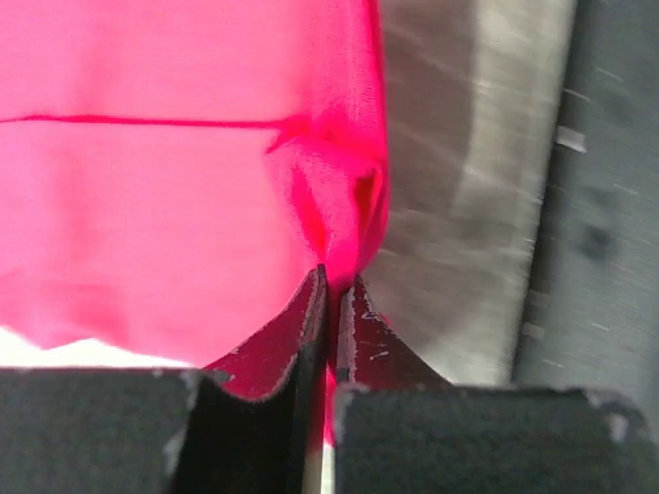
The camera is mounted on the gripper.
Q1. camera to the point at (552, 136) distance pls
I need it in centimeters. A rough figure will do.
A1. Approx. 15 cm.

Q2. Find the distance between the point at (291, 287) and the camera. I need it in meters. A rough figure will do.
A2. Approx. 0.20 m.

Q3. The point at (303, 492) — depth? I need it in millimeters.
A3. Approx. 71 mm.

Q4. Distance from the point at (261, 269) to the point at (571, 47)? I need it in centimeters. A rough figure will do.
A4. Approx. 13 cm.

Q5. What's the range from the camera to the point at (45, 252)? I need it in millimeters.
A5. Approx. 247 mm.

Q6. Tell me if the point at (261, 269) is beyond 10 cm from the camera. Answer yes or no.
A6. Yes.

